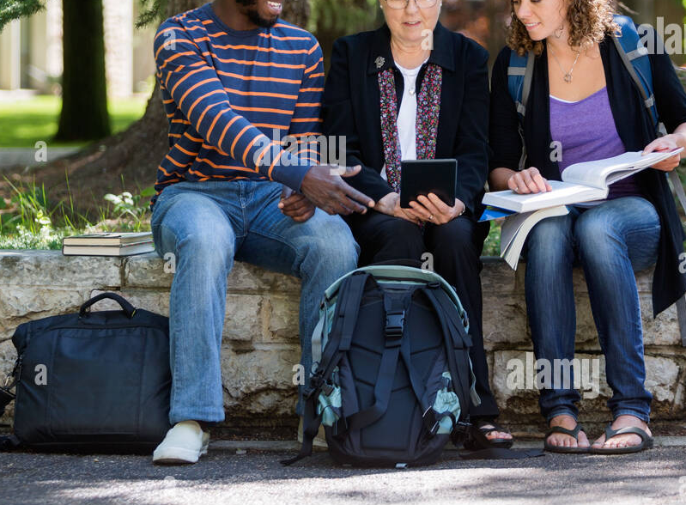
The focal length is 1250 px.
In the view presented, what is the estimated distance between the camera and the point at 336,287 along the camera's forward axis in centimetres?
429

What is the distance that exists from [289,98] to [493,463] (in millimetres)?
1521

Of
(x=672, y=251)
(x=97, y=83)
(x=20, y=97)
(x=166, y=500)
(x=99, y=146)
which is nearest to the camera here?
(x=166, y=500)

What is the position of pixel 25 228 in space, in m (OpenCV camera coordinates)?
(-1.53, -0.11, 5.98)

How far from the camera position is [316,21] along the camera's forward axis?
9.94 meters

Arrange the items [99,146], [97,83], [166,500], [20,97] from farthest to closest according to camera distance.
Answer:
[20,97]
[97,83]
[99,146]
[166,500]

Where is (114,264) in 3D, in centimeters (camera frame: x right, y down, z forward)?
(-88, 5, 482)

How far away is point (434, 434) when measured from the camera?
165 inches

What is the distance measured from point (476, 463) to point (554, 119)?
4.39ft

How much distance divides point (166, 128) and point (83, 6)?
14.3 feet

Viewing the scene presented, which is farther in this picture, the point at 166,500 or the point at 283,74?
the point at 283,74

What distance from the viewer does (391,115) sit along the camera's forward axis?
186 inches

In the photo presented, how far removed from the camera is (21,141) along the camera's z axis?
12.8 m

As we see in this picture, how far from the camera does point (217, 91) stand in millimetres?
4484

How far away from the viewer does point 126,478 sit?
4045mm

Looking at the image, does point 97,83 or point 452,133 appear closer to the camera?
point 452,133

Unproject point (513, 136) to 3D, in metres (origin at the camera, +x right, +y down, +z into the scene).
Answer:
(0.66, -0.45, 4.82)

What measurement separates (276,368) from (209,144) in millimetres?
942

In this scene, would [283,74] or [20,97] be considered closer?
[283,74]

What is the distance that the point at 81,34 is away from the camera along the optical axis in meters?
11.7

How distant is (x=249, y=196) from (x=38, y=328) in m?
0.90

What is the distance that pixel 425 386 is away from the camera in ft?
13.7

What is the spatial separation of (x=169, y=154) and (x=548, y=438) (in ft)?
5.70
